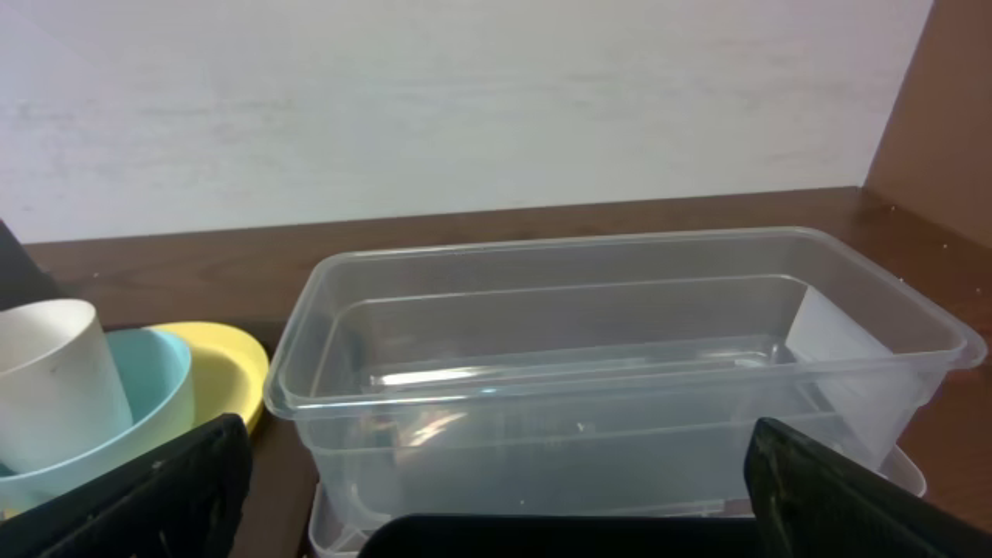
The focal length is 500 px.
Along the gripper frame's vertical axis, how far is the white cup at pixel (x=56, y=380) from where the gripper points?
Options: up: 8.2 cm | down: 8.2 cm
down: 8.2 cm
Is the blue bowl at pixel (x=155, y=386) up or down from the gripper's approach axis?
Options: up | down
down
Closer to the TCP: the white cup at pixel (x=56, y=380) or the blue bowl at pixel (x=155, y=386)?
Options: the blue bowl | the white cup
the white cup
